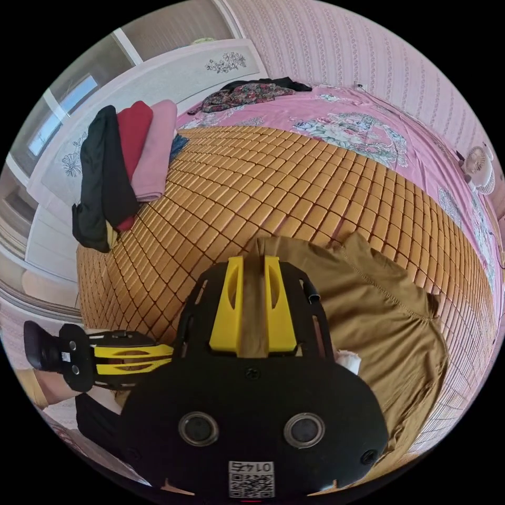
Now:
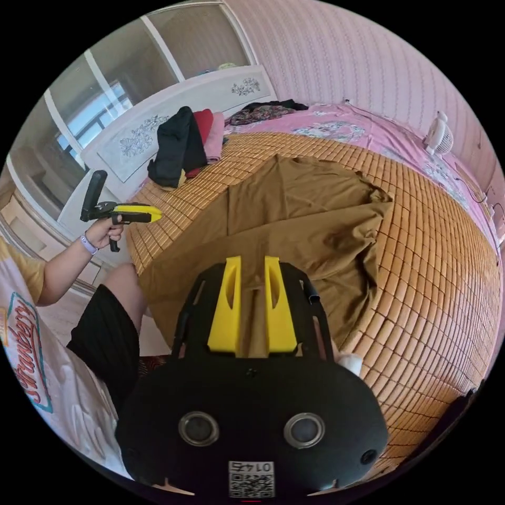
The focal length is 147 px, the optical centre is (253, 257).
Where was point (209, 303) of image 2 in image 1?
on the gripper
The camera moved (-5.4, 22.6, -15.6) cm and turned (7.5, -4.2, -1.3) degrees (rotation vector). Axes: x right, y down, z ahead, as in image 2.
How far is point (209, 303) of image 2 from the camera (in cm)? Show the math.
In image 1: it moves with the camera, so can't triangulate
Estimated depth ≈ 7.6 cm
